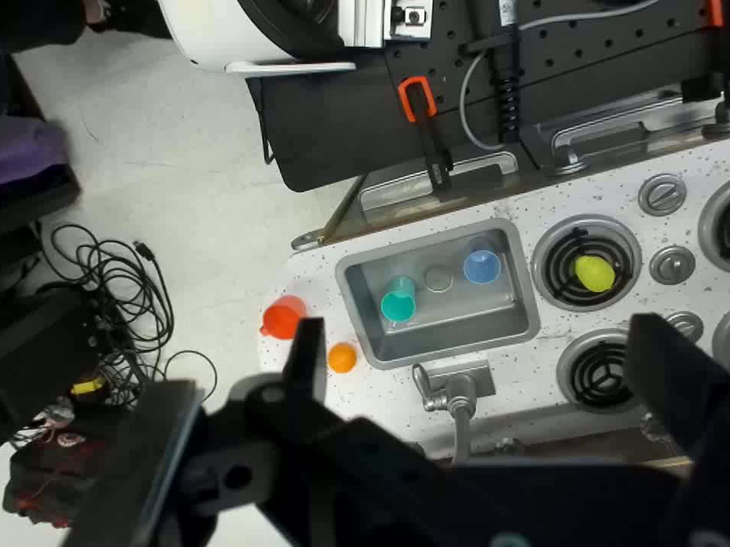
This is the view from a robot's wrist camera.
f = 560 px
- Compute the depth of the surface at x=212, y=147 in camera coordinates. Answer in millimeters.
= 1312
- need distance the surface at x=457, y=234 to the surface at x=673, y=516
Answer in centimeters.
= 66.8
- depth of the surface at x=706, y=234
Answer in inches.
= 26.2
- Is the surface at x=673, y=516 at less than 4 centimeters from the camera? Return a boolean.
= false
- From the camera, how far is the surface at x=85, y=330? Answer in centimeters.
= 154.8
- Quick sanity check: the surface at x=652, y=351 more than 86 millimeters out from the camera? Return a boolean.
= true
